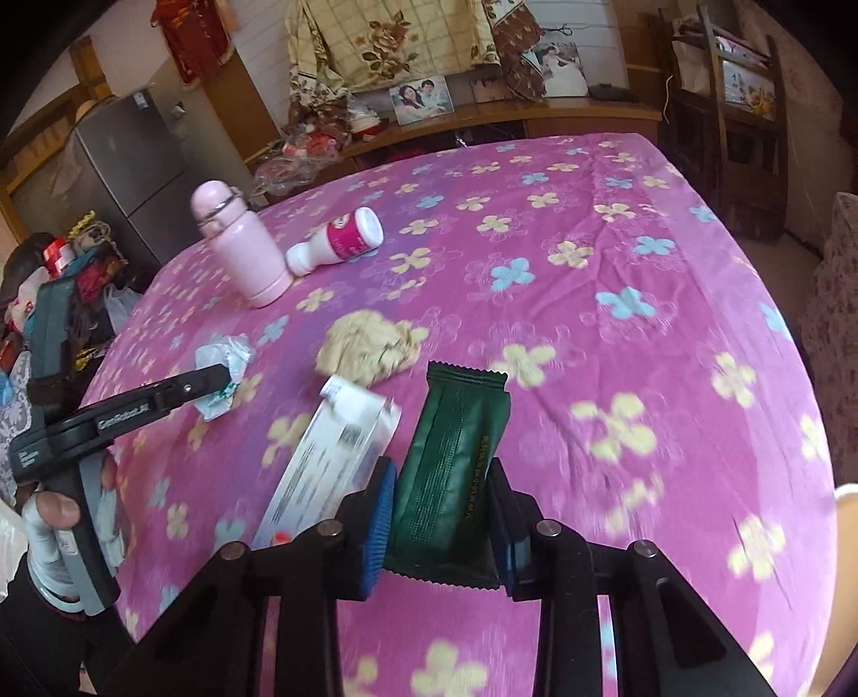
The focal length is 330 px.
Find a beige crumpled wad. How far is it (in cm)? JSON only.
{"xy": [365, 343], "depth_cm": 20.0}
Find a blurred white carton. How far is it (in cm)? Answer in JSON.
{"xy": [333, 461], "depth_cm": 17.7}
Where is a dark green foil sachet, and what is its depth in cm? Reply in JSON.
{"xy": [453, 456], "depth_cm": 11.5}
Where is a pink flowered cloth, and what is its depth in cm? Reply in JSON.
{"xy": [617, 268], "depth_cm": 22.5}
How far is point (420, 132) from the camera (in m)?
1.029
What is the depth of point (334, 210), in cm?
48.9
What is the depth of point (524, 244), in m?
0.275
